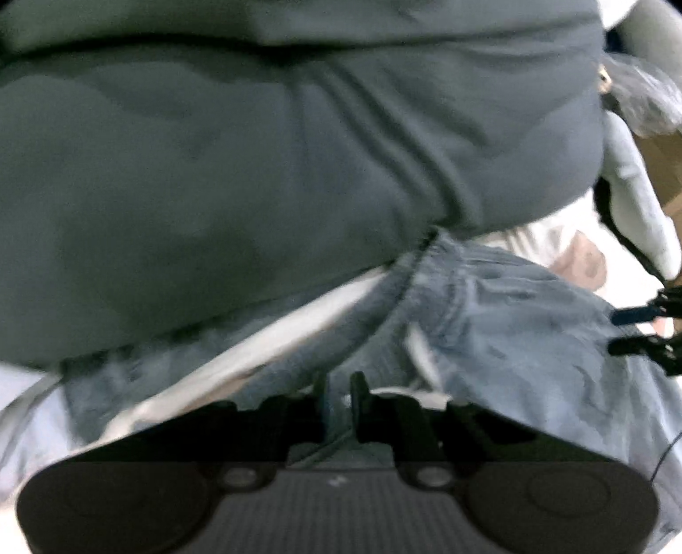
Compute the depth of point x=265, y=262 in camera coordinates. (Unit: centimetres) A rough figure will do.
It's roughly 22 centimetres from the lens.
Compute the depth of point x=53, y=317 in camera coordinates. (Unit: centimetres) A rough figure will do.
It's roughly 14 centimetres from the lens.
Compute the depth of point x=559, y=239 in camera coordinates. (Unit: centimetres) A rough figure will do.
It's roughly 34 centimetres from the lens.
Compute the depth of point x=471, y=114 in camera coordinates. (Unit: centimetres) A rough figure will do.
It's roughly 22 centimetres from the lens.
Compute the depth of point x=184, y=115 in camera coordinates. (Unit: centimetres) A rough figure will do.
It's roughly 15 centimetres from the lens.
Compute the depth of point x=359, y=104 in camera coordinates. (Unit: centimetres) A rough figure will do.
It's roughly 20 centimetres from the lens.
